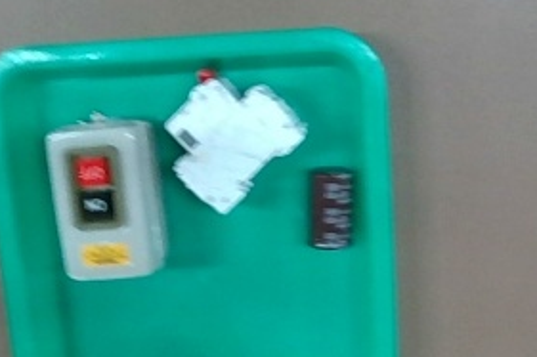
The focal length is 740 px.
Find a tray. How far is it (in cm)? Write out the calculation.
Position in the image: (293, 323)
Edge pixels: (4, 284), (393, 264)
Apparent size = sqrt((393 - 4)**2 + (284 - 264)**2) = 390 px
Actual size ~ 26.5 cm
Distance = focal length * actual size / apparent size = 740 * 26.5 / 390 = 50.3 cm
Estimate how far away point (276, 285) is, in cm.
51.8
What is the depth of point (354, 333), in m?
0.521
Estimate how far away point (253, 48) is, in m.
0.468
